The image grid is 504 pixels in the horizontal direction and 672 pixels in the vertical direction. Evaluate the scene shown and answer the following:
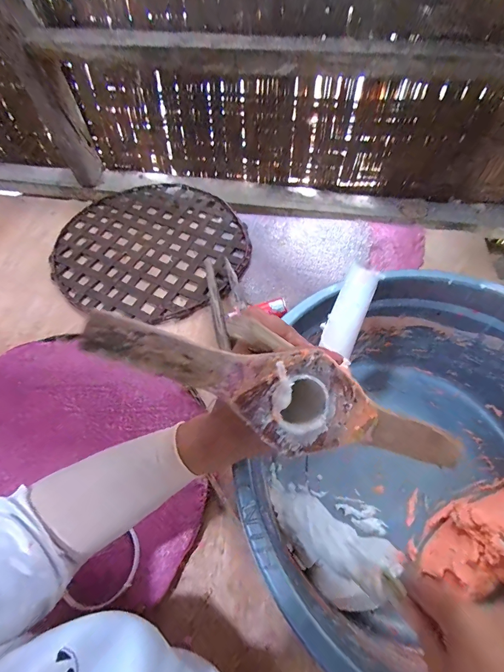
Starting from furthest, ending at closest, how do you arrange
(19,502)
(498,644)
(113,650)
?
1. (19,502)
2. (113,650)
3. (498,644)

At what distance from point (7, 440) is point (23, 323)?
21.2cm

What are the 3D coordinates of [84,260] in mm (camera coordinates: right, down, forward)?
(-334, -150, 671)

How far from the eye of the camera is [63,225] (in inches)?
29.24

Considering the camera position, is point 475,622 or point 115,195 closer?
point 475,622

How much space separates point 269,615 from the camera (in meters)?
0.369

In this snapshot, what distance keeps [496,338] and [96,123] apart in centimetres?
96.6

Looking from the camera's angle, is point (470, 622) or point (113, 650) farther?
point (113, 650)

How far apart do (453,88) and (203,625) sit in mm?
928

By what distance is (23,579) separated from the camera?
0.252m

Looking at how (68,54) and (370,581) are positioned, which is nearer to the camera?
(370,581)

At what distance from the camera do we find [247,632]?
36.3 cm

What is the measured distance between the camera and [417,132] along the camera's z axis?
704 mm

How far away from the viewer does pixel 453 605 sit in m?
0.195

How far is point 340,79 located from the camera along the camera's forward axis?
63.5 centimetres

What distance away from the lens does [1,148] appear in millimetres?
918

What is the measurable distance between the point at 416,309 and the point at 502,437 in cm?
21.8

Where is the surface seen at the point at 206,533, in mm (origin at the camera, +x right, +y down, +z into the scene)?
(-56, 243, 416)

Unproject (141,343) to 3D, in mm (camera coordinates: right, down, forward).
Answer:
(-63, 5, 193)

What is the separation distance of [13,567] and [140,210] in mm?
692

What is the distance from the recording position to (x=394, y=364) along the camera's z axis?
0.526m

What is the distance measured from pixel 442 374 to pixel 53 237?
2.622 ft

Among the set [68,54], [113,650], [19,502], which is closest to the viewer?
[113,650]
